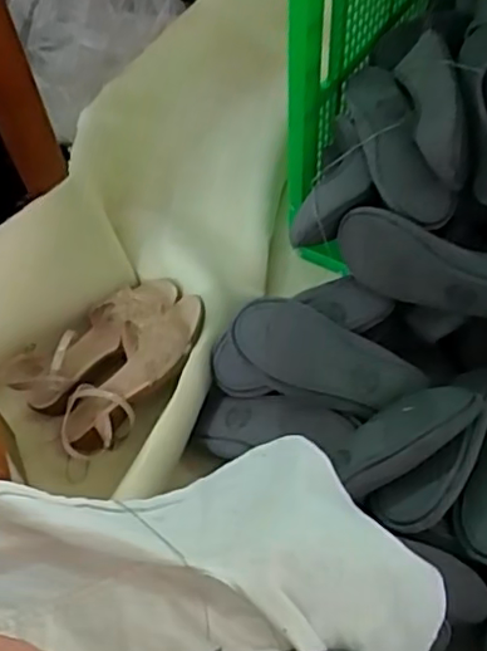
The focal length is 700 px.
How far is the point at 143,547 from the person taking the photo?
0.350 metres

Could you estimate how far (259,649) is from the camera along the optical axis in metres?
0.353

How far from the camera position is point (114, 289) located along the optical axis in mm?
952

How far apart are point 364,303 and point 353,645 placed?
51.4 centimetres

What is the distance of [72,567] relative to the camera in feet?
1.217

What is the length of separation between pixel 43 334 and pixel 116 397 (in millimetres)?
148

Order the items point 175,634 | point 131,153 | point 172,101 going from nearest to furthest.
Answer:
point 175,634 → point 131,153 → point 172,101

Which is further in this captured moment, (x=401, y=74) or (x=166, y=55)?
(x=166, y=55)

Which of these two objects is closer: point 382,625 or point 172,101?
point 382,625

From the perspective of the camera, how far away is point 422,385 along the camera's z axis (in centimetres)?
79.9

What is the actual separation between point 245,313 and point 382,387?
6.95 inches

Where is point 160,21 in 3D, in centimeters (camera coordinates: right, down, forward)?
(-15.4, -55.8, 134.2)

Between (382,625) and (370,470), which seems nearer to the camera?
(382,625)

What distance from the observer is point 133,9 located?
1.369 meters

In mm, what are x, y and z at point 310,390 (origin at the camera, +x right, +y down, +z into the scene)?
(76, 73, 790)

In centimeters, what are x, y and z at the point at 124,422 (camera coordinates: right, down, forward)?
(-15.0, 12.4, 88.5)

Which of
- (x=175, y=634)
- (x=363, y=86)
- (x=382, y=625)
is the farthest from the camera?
(x=363, y=86)

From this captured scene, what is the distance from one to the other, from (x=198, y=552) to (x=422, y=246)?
1.725ft

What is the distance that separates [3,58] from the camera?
0.716 m

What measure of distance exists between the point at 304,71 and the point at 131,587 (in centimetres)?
65.6

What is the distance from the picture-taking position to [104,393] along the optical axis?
34.39 inches

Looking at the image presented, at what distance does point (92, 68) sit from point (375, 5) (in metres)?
0.548

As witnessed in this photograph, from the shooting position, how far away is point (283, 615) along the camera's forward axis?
34.3 cm
